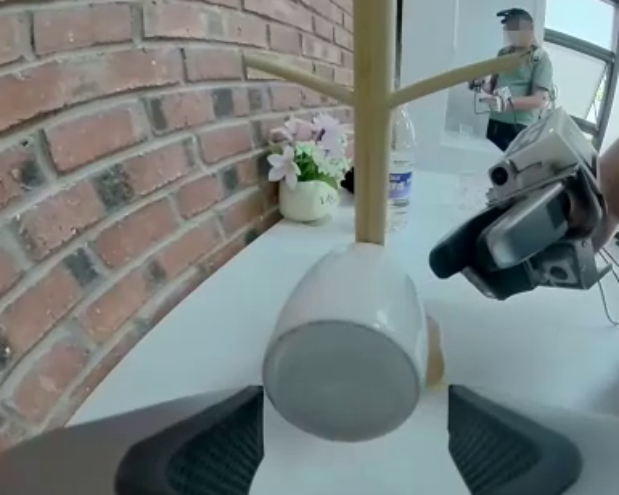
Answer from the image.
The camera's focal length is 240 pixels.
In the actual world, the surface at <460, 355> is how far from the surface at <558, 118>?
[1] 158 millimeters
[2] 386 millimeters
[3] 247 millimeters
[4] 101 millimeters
3
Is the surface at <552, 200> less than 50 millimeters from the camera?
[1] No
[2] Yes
1
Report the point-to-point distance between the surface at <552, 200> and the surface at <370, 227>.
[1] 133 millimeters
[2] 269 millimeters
1
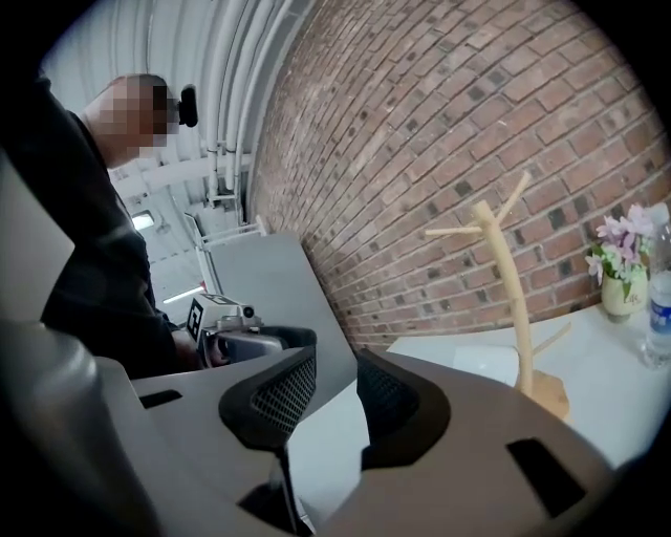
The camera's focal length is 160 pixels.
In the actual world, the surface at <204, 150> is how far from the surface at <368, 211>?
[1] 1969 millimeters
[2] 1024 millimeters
1
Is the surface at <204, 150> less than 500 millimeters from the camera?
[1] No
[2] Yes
1
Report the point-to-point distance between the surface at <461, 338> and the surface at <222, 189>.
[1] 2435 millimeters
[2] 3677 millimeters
1
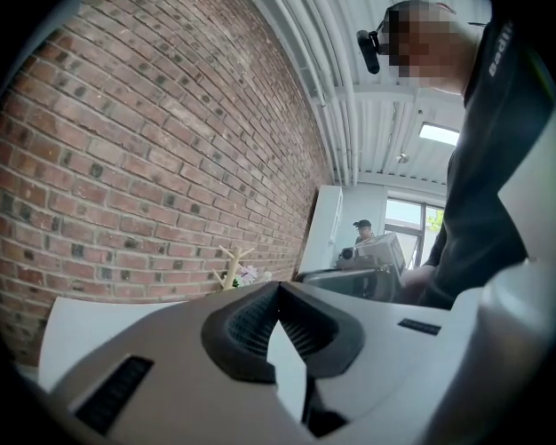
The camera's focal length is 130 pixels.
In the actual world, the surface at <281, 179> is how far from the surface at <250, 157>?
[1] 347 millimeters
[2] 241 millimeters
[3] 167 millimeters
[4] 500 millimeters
1
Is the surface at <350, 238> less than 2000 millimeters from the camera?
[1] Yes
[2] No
2
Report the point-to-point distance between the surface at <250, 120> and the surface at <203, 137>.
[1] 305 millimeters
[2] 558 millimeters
1
